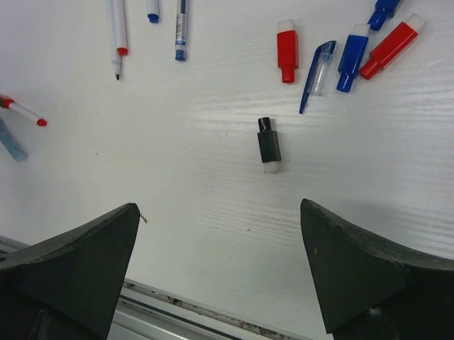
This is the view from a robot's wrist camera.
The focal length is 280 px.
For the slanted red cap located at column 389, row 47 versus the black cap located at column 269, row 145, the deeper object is the black cap.
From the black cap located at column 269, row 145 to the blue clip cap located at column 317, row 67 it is 6 cm.
